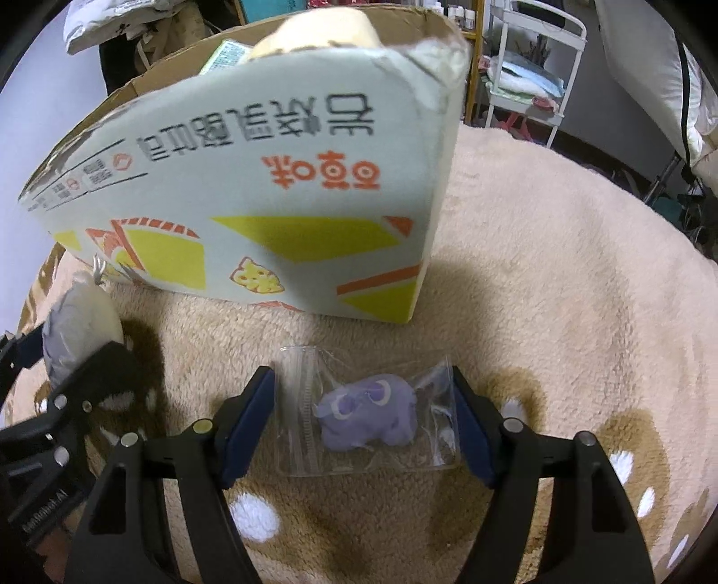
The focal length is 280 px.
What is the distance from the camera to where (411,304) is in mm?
104

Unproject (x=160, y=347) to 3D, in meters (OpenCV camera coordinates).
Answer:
(-0.112, 0.028, 0.126)

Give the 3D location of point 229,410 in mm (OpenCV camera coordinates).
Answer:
(-44, 38, 81)

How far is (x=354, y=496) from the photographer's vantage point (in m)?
0.095

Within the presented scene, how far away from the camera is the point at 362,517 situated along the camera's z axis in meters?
0.090

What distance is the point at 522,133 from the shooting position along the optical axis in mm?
714

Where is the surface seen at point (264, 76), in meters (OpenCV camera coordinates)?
(-0.015, -0.036, 0.032)

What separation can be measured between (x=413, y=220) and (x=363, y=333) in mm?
70

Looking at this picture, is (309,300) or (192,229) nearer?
(192,229)

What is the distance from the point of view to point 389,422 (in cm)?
10.1

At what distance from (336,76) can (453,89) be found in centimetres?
1.9

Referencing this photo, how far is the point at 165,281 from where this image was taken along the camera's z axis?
123 millimetres

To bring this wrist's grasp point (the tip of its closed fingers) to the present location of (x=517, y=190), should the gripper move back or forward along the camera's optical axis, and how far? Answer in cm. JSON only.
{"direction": "forward", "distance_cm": 2.9}

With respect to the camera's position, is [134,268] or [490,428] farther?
[134,268]

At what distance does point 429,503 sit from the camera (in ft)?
0.297

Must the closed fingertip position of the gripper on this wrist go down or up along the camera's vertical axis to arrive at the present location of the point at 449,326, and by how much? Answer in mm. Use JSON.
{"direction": "up", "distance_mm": 24}

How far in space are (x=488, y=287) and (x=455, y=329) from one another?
0.097 feet

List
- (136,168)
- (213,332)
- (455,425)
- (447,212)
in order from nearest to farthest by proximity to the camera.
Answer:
(136,168) → (455,425) → (213,332) → (447,212)

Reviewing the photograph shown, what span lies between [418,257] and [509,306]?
3.04 inches

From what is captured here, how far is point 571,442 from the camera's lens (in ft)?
0.201

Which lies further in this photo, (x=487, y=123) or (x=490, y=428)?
(x=487, y=123)

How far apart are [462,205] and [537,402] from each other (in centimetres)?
11.7

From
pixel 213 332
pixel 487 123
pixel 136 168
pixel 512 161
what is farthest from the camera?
pixel 487 123

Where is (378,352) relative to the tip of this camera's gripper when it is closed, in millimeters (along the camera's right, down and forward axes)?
(8, -13, -10)

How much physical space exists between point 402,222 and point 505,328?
0.290 ft

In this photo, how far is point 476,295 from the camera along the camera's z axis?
0.418 feet

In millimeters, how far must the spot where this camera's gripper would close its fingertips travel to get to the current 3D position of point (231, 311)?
72
